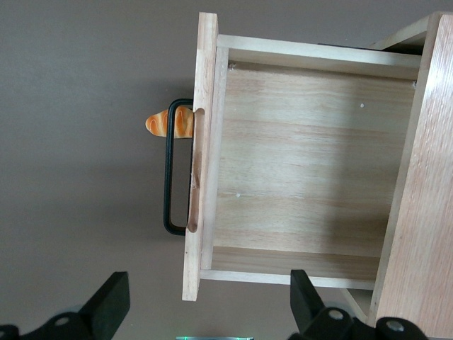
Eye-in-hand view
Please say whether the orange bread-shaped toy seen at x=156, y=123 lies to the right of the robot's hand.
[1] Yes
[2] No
2
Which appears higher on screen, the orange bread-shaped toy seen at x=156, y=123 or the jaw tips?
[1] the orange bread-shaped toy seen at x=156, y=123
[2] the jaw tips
1
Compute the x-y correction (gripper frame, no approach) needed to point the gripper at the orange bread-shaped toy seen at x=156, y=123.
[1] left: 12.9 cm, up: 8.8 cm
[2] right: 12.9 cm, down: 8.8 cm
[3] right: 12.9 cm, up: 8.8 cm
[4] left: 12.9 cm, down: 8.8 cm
1
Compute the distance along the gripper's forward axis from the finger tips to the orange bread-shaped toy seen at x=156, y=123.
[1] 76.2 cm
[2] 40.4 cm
2
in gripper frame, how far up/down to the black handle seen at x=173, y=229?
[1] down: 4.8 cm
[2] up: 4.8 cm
1
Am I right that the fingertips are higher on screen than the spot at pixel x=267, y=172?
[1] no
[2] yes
1
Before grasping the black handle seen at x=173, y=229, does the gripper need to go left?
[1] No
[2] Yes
2
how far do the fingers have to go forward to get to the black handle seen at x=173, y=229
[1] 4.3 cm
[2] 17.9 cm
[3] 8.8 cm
2
